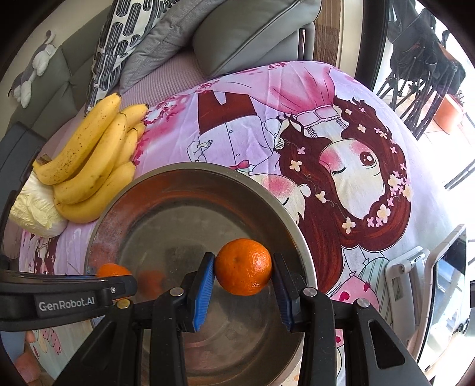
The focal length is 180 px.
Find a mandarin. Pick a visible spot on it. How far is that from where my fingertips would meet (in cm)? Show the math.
Where the fingertips would meet: pixel (242, 259), depth: about 12.9 cm
Mandarin: pixel (243, 264), depth: about 10.2 cm
Ahead = object depth - fingertip depth = 10.2 - 12.9 = -2.7 cm
Right of the fingertips: about 0.0 cm
Down from the fingertips: about -0.4 cm
Total distance = sqrt(ahead^2 + right^2 + down^2) = sqrt((-2.7)^2 + 0.0^2 + (-0.4)^2) = 2.7 cm
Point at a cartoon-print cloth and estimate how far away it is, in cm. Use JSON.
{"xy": [300, 128], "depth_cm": 19.3}
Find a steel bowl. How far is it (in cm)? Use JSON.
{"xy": [180, 212], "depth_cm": 18.2}
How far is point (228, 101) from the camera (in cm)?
24.1
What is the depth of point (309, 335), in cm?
5.3
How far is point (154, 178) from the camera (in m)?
0.17
